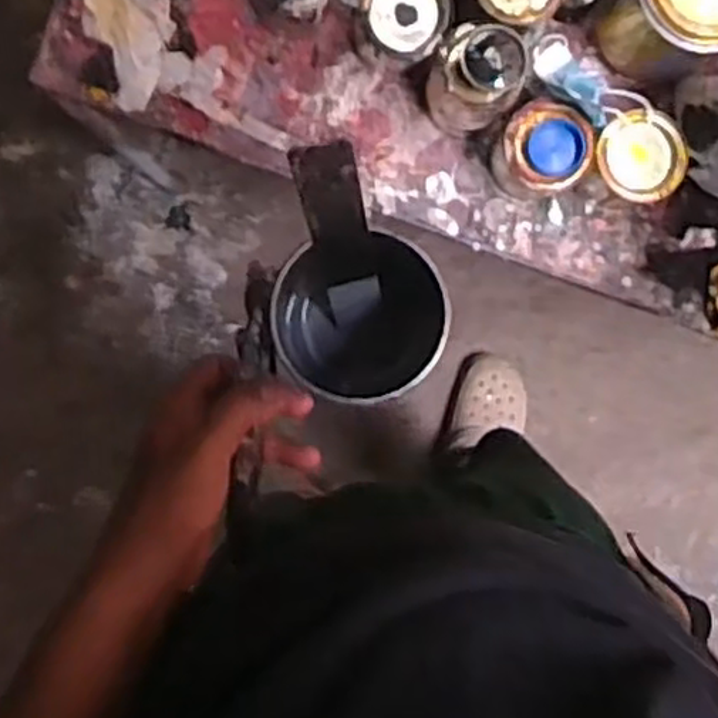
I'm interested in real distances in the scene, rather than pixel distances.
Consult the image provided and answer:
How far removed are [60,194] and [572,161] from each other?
103.4 cm

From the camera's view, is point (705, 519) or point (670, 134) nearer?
point (670, 134)

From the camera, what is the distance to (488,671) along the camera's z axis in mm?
401

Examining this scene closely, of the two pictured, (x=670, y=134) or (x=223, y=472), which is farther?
(x=670, y=134)

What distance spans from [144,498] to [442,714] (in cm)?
18.3

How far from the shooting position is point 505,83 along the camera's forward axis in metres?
0.765

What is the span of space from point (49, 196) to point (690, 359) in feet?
3.476

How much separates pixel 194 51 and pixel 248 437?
43.7 cm

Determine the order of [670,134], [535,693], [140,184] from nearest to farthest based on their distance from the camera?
[535,693]
[670,134]
[140,184]

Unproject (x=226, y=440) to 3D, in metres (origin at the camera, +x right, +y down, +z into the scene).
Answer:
(-0.066, 0.040, 0.472)

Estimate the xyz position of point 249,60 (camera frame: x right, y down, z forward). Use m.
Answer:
(-0.093, -0.254, 0.796)

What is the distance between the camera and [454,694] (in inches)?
15.48

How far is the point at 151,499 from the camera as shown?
475 millimetres

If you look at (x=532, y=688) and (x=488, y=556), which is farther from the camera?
(x=488, y=556)

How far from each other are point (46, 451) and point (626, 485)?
0.958 metres

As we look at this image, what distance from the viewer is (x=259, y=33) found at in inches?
31.49

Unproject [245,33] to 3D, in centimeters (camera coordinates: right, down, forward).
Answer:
(-9.7, -27.8, 79.6)

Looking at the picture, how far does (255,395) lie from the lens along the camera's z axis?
47.8 centimetres

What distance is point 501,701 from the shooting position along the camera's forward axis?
0.395m

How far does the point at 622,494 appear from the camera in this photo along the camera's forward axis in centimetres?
155.8

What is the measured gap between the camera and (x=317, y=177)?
1.205 feet

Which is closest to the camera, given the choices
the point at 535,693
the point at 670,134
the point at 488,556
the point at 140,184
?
the point at 535,693

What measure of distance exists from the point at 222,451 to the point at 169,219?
3.505ft
